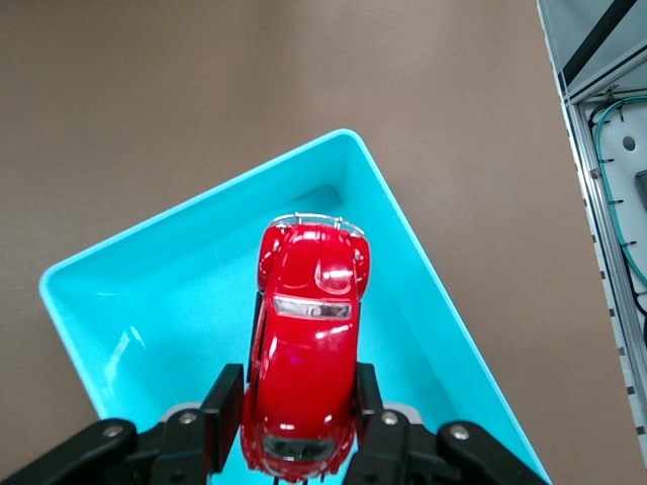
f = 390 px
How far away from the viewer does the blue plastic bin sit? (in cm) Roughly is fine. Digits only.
35
